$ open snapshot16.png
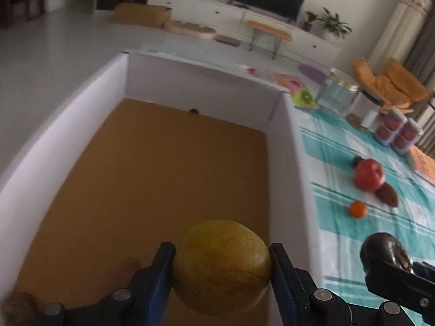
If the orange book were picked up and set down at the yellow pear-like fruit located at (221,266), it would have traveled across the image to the left.
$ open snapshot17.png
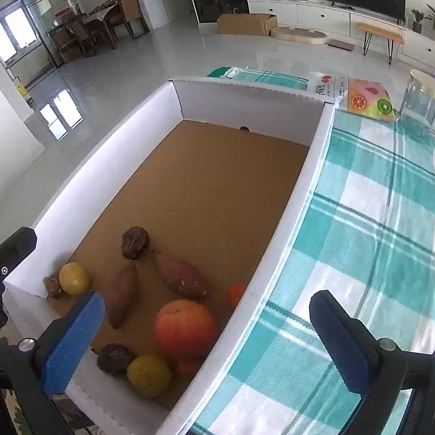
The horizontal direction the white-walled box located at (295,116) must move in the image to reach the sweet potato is left.
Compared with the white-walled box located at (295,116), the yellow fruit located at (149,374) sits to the left in the photo.
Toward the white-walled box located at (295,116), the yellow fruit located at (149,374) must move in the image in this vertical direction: up.
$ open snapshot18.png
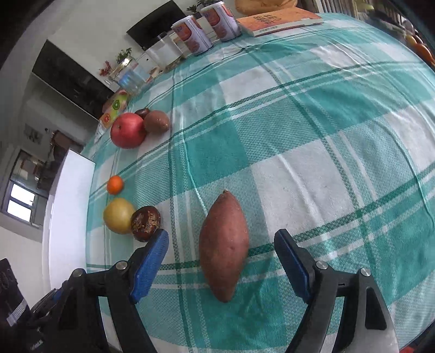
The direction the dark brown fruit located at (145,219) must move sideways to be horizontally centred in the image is right.
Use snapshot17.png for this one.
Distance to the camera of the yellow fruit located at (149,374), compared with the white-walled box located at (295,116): closer.
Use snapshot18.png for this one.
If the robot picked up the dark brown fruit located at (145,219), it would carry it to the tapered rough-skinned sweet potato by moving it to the right in the frame.
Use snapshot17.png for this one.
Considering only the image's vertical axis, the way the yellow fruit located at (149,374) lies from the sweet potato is down.
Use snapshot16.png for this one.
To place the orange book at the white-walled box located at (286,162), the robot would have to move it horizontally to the left in the image.
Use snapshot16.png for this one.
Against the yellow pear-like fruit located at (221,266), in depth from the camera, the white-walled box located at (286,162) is farther.
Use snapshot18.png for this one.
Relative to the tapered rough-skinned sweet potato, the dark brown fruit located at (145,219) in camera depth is farther.
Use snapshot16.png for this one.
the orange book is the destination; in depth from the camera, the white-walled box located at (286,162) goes farther
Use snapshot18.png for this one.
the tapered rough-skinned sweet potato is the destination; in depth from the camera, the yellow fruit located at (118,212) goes closer
